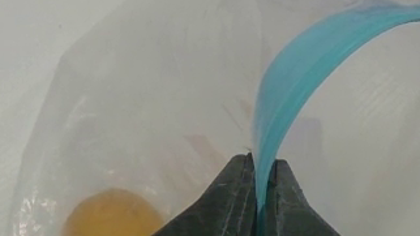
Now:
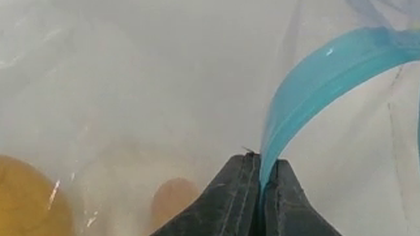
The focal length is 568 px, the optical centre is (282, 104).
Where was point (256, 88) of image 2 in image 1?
[259, 84]
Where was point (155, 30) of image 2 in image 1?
[159, 42]
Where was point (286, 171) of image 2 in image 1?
on the gripper
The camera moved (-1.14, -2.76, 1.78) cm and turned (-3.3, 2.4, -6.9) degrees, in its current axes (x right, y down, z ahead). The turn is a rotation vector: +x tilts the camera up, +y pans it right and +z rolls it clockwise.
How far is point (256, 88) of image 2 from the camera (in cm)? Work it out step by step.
In image 1: (259, 84)
Lens distortion: small
Without the rotation = (259, 84) rotated by (3.3, -2.4, 6.9) degrees = (240, 47)
Disparity in y = 47 - 88 = -41 px
Pixels from centre = 47 - 104 = -57 px
Depth = (focal length * move down - pixels from centre * move ahead) / disparity = (568 * (-2.76) - (-57) * 1.78) / (-41) = (-1567.68 - (-101.46)) / (-41) = -1466.22 / (-41) = 35.8 cm
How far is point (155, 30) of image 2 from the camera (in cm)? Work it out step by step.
In image 1: (159, 42)
Lens distortion: small
Without the rotation = (159, 42) rotated by (3.3, -2.4, 6.9) degrees = (143, -8)
Disparity in y = -8 - 30 = -38 px
Pixels from centre = -8 - 104 = -112 px
Depth = (focal length * move down - pixels from centre * move ahead) / disparity = (568 * (-2.76) - (-112) * 1.78) / (-38) = (-1567.68 - (-199.36)) / (-38) = -1368.32 / (-38) = 36.0 cm
